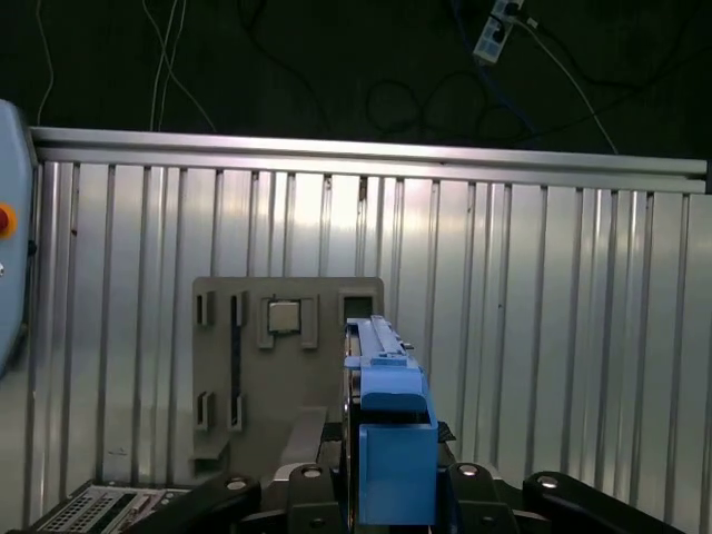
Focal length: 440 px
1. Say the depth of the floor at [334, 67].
1.317 m
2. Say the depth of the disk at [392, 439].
0.115 m
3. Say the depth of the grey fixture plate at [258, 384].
0.480 m
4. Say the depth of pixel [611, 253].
0.492 m
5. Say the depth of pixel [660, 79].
1.330 m
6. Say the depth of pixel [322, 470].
0.112 m
